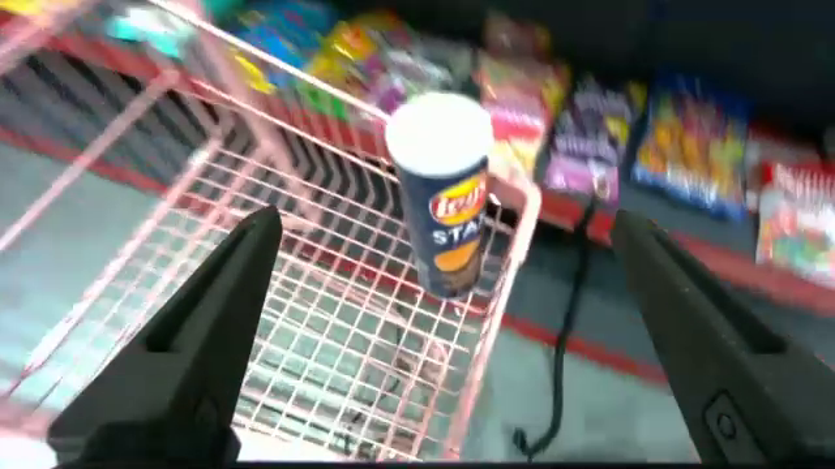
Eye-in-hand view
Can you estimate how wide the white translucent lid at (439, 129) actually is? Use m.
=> 0.072 metres
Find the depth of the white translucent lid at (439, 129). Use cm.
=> 28.8 centimetres
